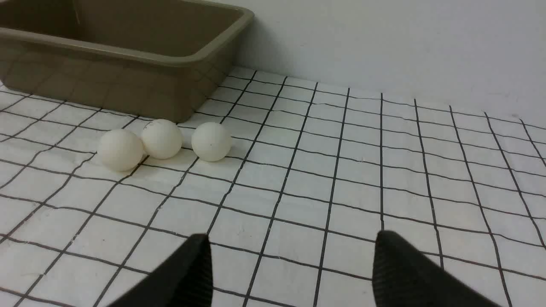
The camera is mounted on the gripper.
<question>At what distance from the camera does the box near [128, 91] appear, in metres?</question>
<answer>0.432 m</answer>
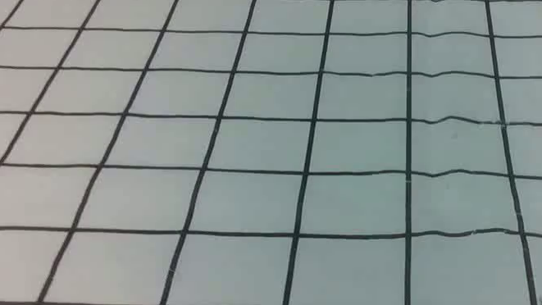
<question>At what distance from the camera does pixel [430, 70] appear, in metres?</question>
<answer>0.397 m</answer>
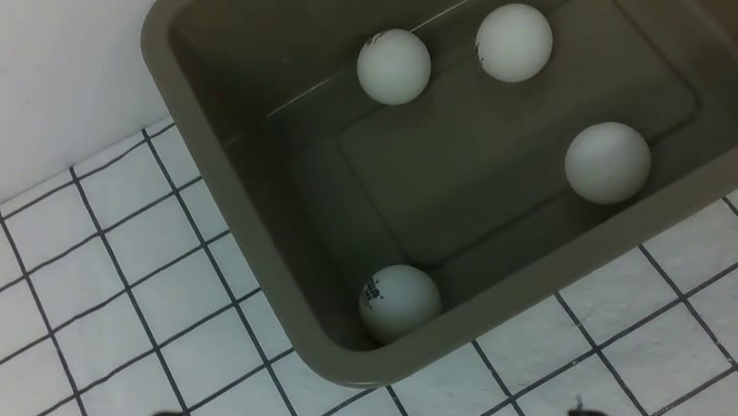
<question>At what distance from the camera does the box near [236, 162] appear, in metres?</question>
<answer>0.398 m</answer>
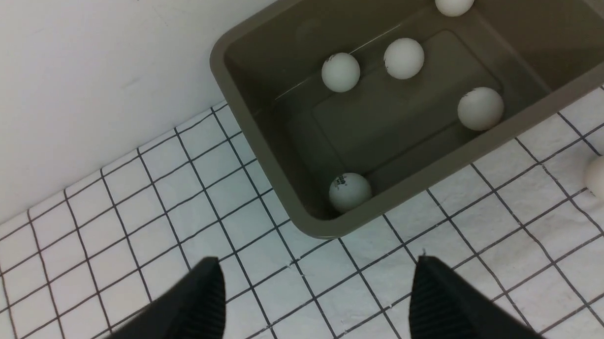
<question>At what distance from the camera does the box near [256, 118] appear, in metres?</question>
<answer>0.400 m</answer>
